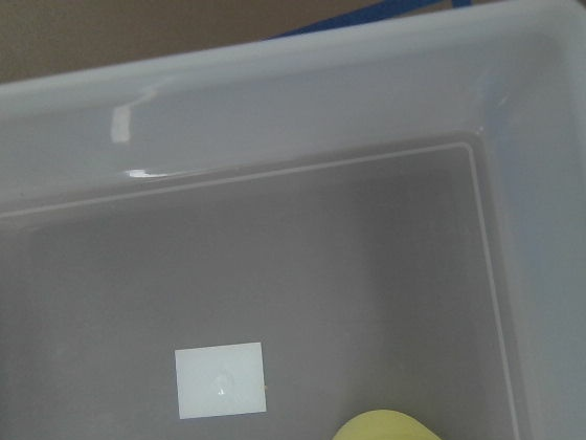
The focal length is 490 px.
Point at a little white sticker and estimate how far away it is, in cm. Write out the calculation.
Location: (220, 377)
Edge pixels: (177, 384), (263, 376)
Size in pixels = √((263 − 177)² + (384 − 376)²) = 86 px
Real size ≈ 4.4 cm
Distance = focal length × real size ÷ size in pixels = 490 × 4.4 ÷ 86 = 25.1 cm
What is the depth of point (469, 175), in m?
0.251
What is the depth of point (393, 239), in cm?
25.1
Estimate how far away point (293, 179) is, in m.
0.255
